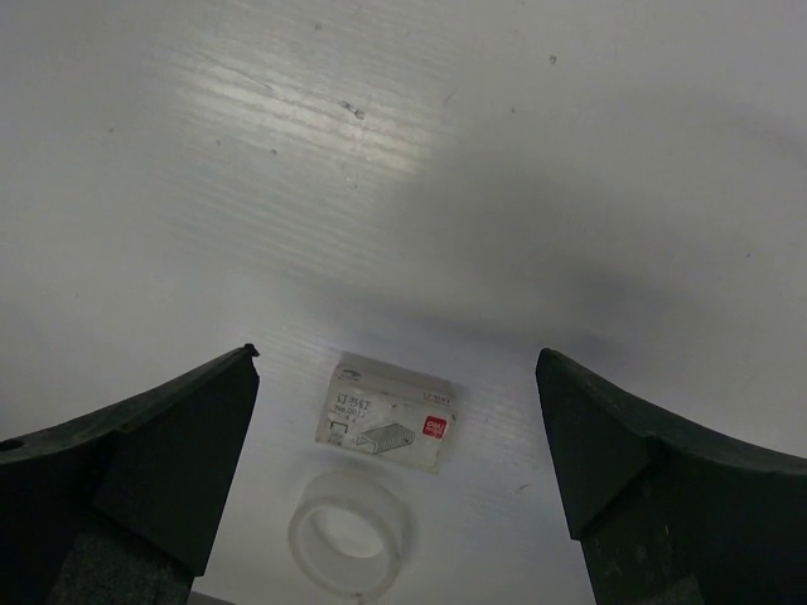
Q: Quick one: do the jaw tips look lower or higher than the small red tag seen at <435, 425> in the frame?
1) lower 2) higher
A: 2
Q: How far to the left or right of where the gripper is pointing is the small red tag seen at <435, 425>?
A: 1.4 centimeters to the right
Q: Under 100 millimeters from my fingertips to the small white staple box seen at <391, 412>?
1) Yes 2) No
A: 1
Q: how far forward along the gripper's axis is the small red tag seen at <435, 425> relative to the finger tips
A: 0.8 centimeters
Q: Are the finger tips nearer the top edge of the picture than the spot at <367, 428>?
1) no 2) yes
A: 2
